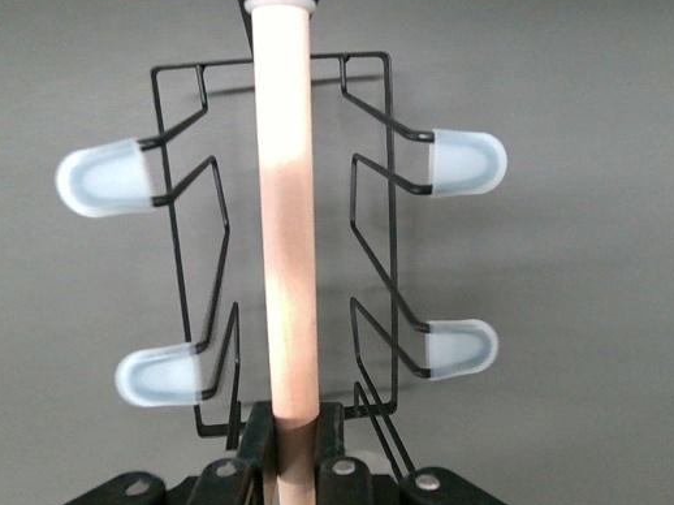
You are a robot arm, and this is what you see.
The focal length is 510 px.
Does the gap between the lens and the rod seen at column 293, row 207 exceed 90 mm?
yes

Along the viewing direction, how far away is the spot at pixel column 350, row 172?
345 mm

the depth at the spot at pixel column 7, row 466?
385 mm

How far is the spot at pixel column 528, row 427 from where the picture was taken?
386 mm

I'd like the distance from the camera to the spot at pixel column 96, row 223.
349 mm

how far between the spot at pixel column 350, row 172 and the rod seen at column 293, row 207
226 mm

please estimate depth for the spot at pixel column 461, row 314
366 mm

